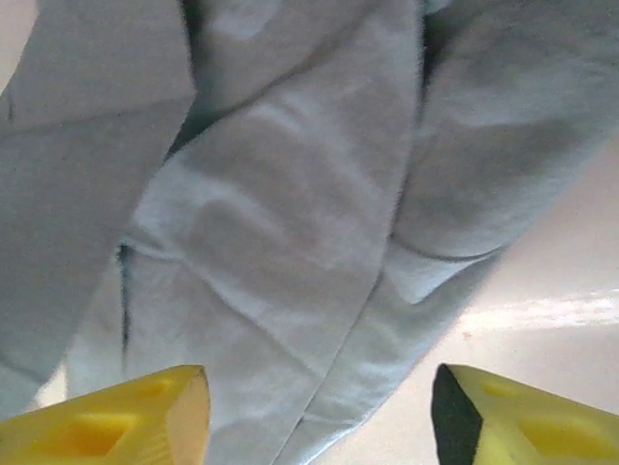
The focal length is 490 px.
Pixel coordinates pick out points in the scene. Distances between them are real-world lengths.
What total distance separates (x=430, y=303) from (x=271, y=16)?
12.7 cm

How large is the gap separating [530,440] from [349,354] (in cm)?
16.3

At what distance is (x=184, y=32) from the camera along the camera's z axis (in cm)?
19.9

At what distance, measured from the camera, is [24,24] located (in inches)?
11.42

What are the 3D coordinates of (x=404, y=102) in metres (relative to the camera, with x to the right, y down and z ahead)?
(0.029, -0.039, 0.144)

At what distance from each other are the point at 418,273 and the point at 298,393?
124mm

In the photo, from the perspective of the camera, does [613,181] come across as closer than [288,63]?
Yes

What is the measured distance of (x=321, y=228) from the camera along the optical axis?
21.3 cm

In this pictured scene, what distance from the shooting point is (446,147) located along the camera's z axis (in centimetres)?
14.0

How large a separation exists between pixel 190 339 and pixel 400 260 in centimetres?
17.9

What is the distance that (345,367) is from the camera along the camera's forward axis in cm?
24.0

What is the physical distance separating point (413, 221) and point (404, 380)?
9.5cm

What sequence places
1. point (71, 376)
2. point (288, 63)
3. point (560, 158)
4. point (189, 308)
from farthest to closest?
point (71, 376) → point (189, 308) → point (288, 63) → point (560, 158)

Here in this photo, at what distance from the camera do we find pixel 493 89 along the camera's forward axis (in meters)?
0.118

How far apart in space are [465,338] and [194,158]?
0.140 m

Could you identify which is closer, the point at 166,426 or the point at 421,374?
the point at 166,426

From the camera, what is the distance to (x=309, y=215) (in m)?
0.214

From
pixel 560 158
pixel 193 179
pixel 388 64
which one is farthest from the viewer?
pixel 193 179

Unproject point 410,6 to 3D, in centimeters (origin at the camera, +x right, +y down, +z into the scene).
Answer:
(2.6, -5.8, 12.3)

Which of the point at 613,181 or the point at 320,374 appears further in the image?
the point at 320,374

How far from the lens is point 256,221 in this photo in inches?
8.99

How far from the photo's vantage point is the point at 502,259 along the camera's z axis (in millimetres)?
170

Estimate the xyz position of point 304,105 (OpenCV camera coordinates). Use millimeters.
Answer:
(-2, -49, 188)
